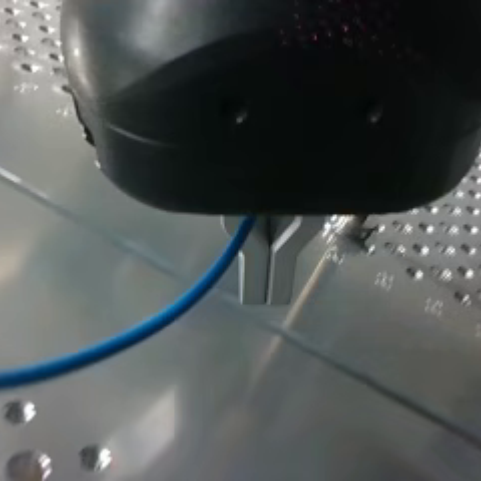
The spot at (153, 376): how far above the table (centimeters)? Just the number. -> 0.0
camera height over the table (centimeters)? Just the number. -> 12.2
